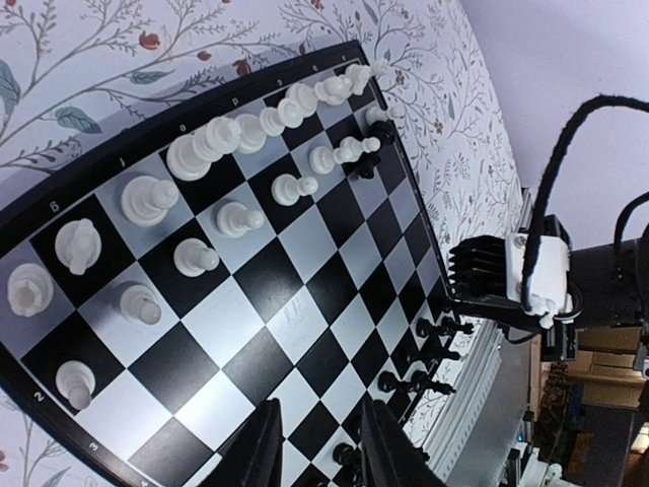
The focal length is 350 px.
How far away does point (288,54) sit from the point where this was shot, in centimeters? 20 cm.
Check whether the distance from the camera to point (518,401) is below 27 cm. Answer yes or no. No.
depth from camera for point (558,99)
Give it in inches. 18 in.
